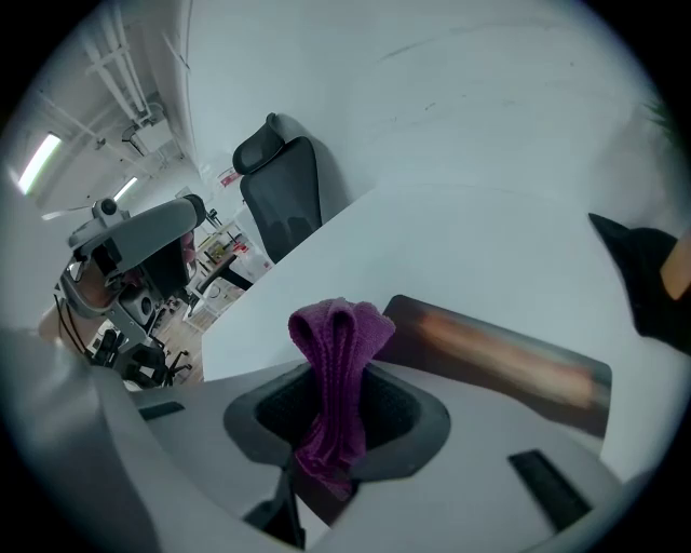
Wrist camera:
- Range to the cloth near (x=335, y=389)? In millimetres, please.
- The depth is 85 millimetres.
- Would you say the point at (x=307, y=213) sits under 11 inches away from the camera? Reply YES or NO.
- NO
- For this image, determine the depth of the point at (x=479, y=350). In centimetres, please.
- The camera is 10.4 centimetres from the point at (x=479, y=350).
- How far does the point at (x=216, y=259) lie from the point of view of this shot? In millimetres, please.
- Maybe 3517 millimetres.
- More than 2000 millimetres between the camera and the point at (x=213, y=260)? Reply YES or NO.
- YES
